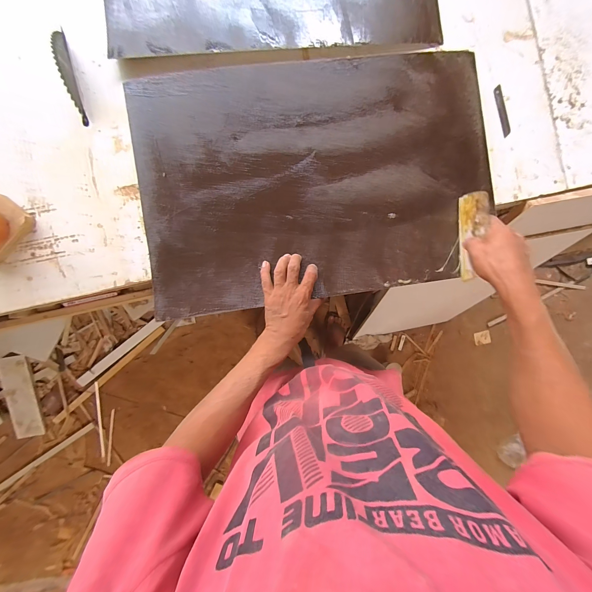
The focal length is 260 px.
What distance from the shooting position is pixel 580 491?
223 mm

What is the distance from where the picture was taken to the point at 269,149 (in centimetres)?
43.4

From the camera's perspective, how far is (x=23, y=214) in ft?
1.440

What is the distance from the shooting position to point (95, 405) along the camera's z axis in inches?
46.16

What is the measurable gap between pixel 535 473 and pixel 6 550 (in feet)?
6.930

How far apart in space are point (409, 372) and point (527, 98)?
1.167m

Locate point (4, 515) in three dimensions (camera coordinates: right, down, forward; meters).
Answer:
(-1.313, 0.988, 1.158)

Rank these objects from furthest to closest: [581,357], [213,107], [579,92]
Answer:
[581,357] > [579,92] > [213,107]

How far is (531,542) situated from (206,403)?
33.1 centimetres

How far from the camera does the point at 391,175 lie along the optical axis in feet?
1.477

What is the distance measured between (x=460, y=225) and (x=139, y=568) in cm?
58.0

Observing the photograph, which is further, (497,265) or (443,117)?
(443,117)

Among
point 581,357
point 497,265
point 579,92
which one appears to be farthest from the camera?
point 581,357

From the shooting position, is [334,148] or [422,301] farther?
[422,301]

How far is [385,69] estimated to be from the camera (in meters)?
0.445

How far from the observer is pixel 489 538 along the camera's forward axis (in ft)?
0.559

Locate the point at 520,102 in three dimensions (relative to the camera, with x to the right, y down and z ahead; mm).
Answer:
(441, -379, 503)

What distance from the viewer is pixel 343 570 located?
14.9 cm

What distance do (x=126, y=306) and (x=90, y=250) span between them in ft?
2.519

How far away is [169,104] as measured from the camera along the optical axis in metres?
0.415

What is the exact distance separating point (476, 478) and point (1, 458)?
182.5 centimetres

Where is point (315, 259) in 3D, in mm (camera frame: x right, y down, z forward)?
(34, -64, 448)

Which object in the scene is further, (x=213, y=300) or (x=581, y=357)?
(x=581, y=357)
